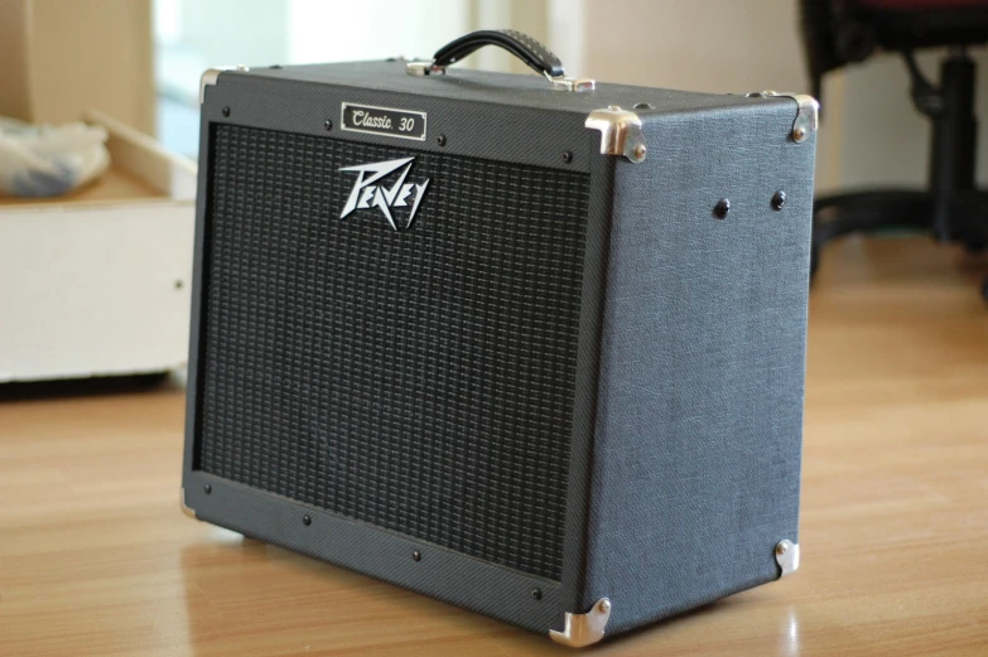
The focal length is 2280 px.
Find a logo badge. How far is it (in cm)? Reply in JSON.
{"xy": [382, 192], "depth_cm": 200.4}
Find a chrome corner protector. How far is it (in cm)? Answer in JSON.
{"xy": [803, 112], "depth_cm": 196.7}
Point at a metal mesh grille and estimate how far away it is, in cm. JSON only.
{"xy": [395, 341], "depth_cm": 201.0}
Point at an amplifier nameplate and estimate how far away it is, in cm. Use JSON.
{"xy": [382, 121], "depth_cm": 199.3}
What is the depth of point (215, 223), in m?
2.147
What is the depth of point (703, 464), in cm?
196.3
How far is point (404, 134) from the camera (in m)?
1.978
